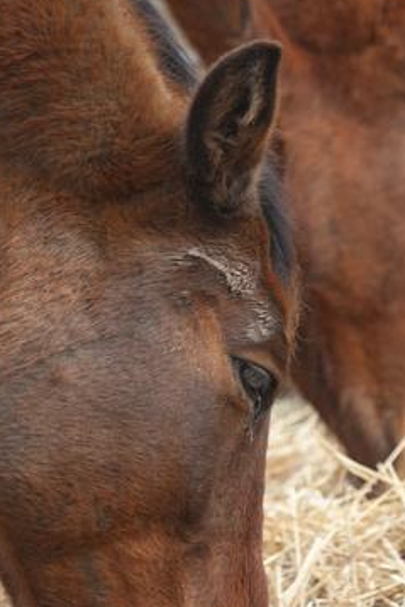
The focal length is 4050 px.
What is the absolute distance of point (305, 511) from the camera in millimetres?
9320

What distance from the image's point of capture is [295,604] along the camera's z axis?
26.9ft

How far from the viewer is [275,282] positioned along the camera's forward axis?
6.22 metres

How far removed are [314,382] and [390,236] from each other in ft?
1.30

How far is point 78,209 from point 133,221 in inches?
3.5

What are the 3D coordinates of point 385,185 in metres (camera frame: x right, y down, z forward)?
(0.44, -0.28, 9.72)

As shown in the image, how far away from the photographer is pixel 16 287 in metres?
6.11

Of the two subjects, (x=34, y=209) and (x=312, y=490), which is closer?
(x=34, y=209)

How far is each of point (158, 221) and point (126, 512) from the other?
45 cm

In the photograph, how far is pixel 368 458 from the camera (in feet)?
31.7

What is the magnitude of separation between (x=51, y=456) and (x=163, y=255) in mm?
360

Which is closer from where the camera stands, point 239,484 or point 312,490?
point 239,484

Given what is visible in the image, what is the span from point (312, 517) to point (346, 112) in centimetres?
111

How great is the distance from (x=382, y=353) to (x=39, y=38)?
368 centimetres

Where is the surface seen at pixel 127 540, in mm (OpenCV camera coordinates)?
(-110, 350, 6009)

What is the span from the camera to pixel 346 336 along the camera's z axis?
9.71 metres

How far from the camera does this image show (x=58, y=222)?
6.12 m

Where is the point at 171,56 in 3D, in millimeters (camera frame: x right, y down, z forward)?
(-48, -385, 6319)

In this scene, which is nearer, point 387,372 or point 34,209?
point 34,209

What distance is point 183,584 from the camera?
608 centimetres

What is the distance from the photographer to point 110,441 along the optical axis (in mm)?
5960
